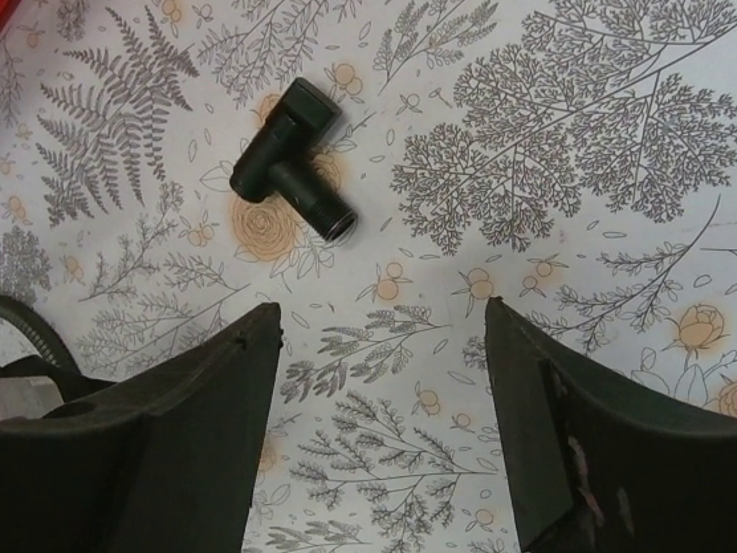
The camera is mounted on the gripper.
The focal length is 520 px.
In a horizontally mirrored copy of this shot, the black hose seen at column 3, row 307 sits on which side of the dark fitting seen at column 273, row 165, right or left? right
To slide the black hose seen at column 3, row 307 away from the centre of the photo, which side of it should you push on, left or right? right
